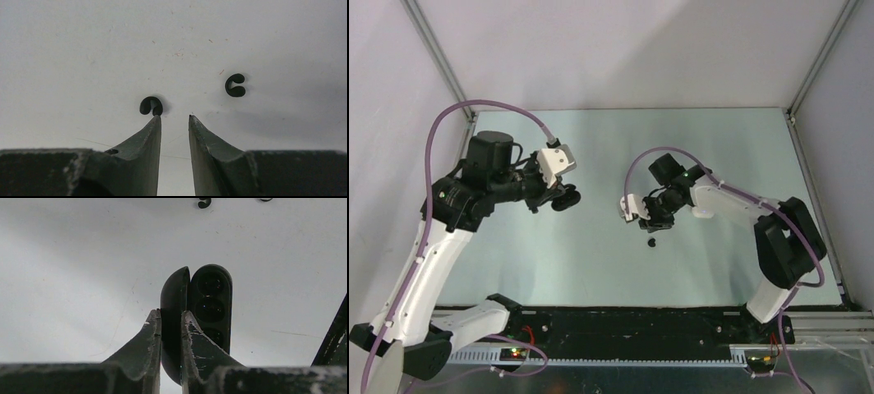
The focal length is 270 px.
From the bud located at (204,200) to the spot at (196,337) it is 39.5 centimetres.
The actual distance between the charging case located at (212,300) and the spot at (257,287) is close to 30.8 centimetres.
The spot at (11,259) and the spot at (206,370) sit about 57.8 centimetres from each other.
